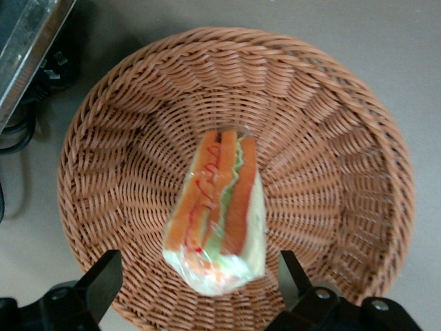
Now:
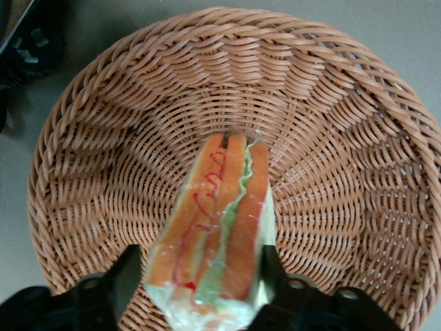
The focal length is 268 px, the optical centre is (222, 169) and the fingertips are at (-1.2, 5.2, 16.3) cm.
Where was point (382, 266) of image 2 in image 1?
[358, 239]
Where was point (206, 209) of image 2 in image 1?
[207, 192]
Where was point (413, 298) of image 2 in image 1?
[381, 264]
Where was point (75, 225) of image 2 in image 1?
[96, 212]
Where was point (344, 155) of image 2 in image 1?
[322, 144]
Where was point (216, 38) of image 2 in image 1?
[202, 52]
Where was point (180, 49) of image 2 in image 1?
[174, 62]
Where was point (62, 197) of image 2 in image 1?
[84, 189]
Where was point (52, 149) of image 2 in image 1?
[75, 149]
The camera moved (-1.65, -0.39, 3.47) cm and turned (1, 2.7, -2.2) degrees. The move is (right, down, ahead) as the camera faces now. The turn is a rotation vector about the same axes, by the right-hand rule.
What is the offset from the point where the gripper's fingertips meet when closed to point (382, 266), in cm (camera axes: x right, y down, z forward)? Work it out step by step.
Match in image 1: (358, 239)
Lens distortion: small
With the camera's turn undone = (358, 239) rotated by (-1, -2.7, 2.2) degrees = (340, 247)
Disparity in x = 340 - 382 = -42 px
Pixels from centre = 340 - 222 = 118 px
Depth = (focal length · move right - pixels from centre · move ahead) / disparity = (268 · (-1.65) - 118 · 3.47) / (-42) = (-442.2 - 409.46) / (-42) = -851.66 / (-42) = 20.3 cm
Right of the camera = (x - centre x) · depth / focal length = (382 - 222) · 20.3 / 268 = 12.1 cm
Down from the camera = (y - centre y) · depth / focal length = (266 - 169) · 20.3 / 268 = 7.3 cm
From the fingertips = (right, down, depth) - fingertips = (12.1, 7.3, 20.3) - (-1.2, 5.2, 16.3) = (13.3, 2.1, 4.0) cm
Between the fingers? no
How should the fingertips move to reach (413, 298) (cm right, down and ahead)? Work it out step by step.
Match in image 1: (381, 264)
Lens distortion: small
With the camera's turn undone = (381, 264) rotated by (-1, -2.7, 2.2) degrees = (362, 272)
Disparity in x = 362 - 413 = -51 px
Pixels from centre = 362 - 222 = 140 px
Depth = (focal length · move right - pixels from centre · move ahead) / disparity = (268 · (-1.65) - 140 · 3.47) / (-51) = (-442.2 - 485.8) / (-51) = -928 / (-51) = 18.2 cm
Right of the camera ≈ 13.1 cm
Down from the camera ≈ 8.9 cm
From the fingertips = (right, down, depth) - fingertips = (13.1, 8.9, 18.2) - (-1.2, 5.2, 16.3) = (14.3, 3.7, 1.9) cm
Between the fingers? no
